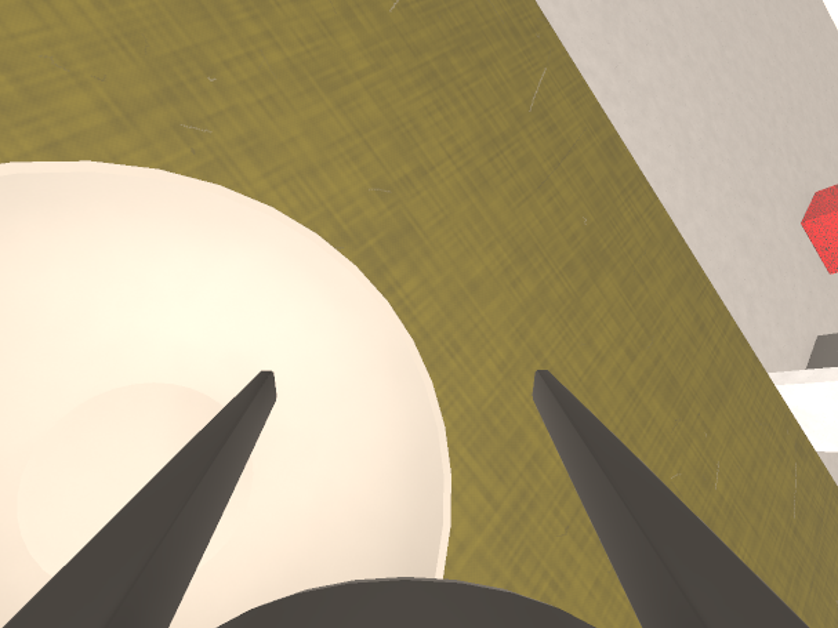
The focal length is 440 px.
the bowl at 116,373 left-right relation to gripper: left
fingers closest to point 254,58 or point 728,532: point 254,58
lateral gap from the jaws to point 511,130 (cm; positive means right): +7.1
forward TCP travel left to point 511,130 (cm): 17.3
